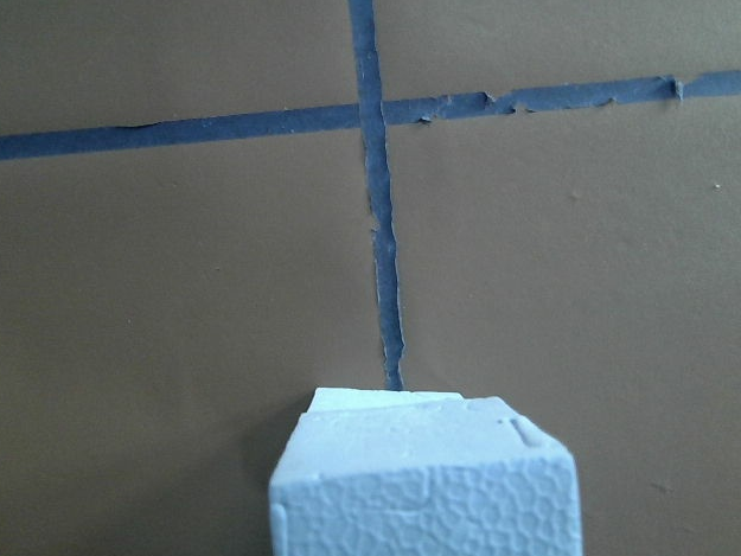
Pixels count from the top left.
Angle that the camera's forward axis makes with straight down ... 1 deg
